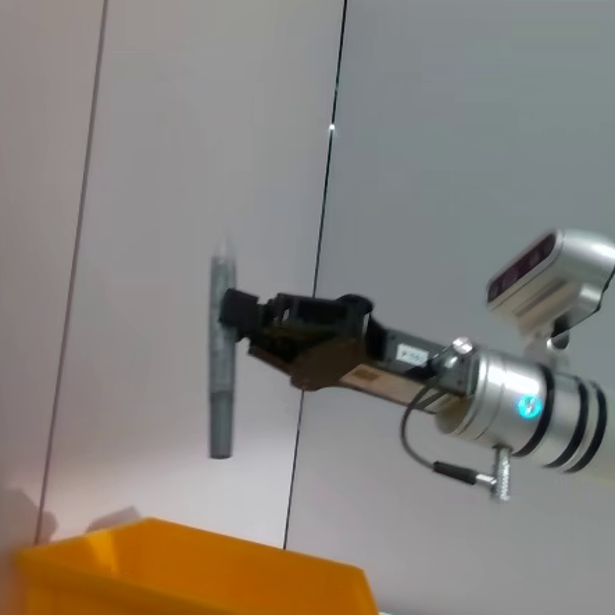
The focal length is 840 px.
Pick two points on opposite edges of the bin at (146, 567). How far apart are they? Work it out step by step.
True size ~ 21.8 cm
Edges: (18, 567), (354, 567)
Size in pixels = 354 - 18 = 336 px
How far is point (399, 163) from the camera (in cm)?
94.2
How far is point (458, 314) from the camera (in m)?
0.900
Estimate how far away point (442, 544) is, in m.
0.883
